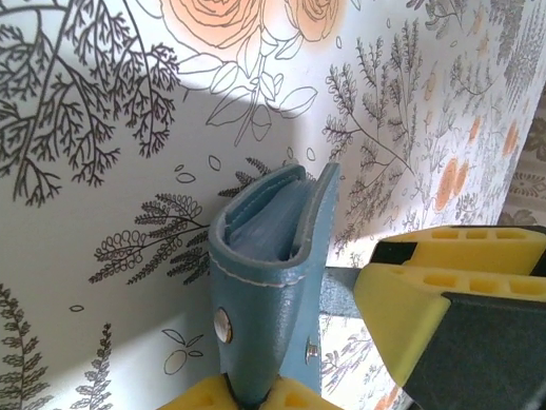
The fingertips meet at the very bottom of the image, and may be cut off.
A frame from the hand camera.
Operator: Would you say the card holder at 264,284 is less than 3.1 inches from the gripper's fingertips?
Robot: yes
